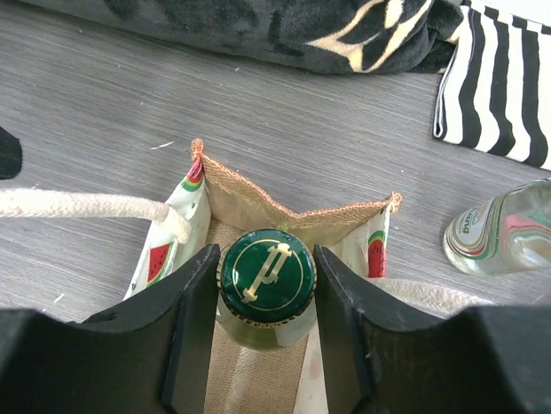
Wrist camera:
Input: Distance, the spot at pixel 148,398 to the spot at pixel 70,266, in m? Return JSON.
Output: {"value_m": 0.302}
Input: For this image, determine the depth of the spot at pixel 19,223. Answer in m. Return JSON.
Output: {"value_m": 0.326}
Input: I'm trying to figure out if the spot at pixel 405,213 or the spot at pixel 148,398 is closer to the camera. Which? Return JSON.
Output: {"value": "spot at pixel 148,398"}
